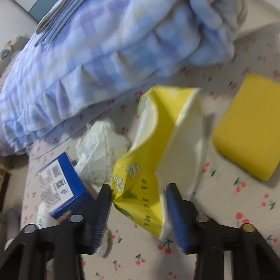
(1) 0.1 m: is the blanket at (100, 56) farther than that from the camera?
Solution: yes
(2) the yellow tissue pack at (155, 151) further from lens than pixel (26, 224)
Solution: no
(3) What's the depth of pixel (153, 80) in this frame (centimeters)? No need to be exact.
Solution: 21 cm.
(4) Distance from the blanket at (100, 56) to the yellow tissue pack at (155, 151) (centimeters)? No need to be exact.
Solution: About 13 cm, straight-line.
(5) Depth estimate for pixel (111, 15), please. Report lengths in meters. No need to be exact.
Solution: I'd estimate 0.14 m.
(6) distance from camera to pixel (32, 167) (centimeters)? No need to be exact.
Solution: Looks like 32 cm.
